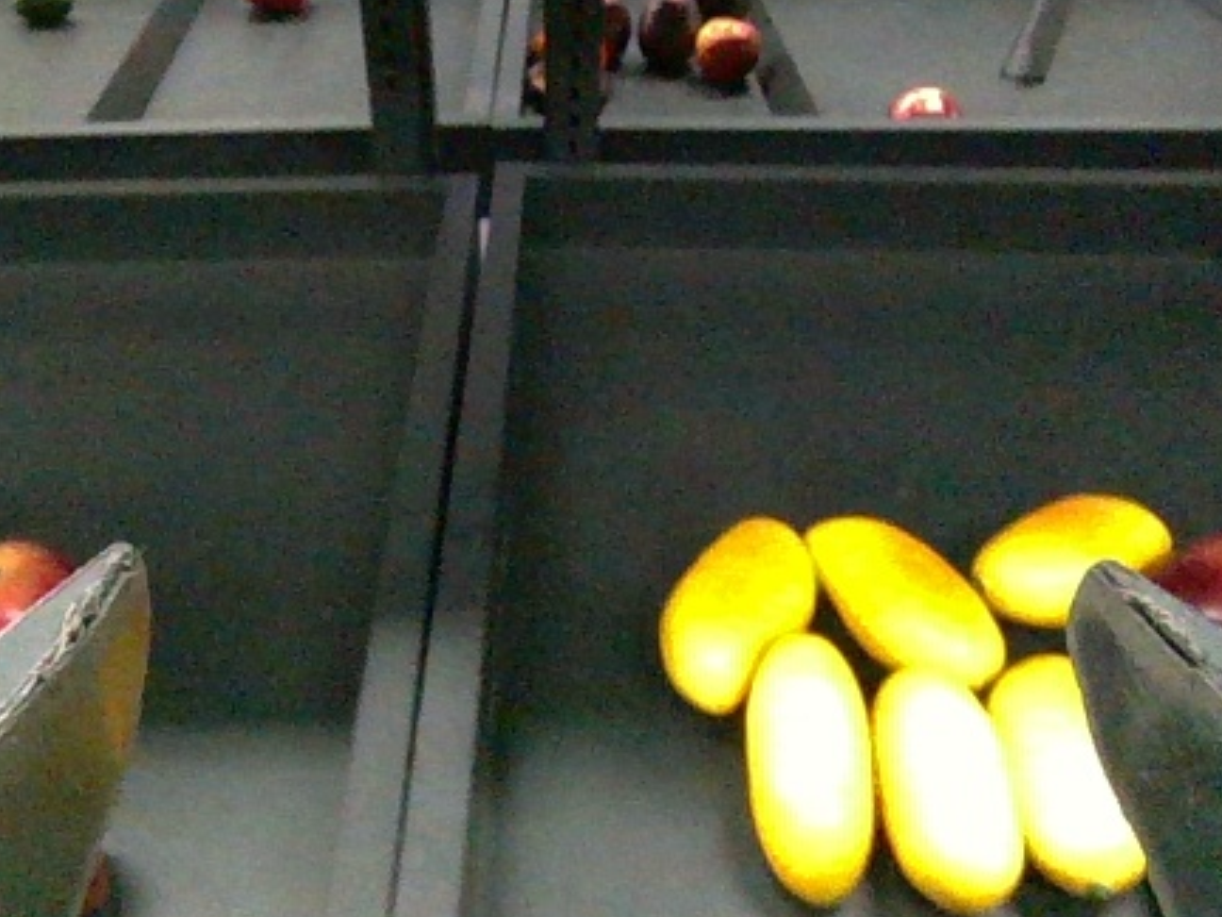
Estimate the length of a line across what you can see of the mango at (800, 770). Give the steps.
True span ≈ 5.3 cm
Edges: (748, 773), (872, 766)
Span in pixels = sqrt((872 - 748)^2 + (773 - 766)^2) = 124 px
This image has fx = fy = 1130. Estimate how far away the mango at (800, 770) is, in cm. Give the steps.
Distance from the camera = focal length * true span / span in pixels = 1130 * 5.3 / 124 = 48.3 cm
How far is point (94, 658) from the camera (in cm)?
8.7
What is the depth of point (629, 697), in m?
0.576
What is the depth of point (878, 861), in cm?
49.4
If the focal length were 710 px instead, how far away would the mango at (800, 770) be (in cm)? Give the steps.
Distance from the camera = focal length * true span / span in pixels = 710 * 5.3 / 124 = 30.3 cm
